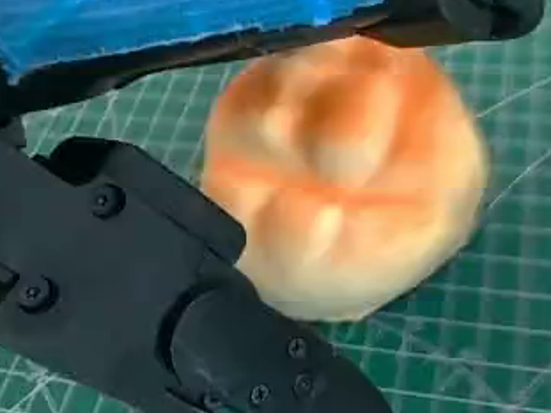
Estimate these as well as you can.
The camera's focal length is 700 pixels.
- point column 411, row 100 depth value (m): 0.165
- point column 190, row 137 range from camera (m): 0.233
- est. distance point column 486, row 211 to point column 215, row 123 (m): 0.079
- camera-to-point column 174, row 241 distance (m): 0.092
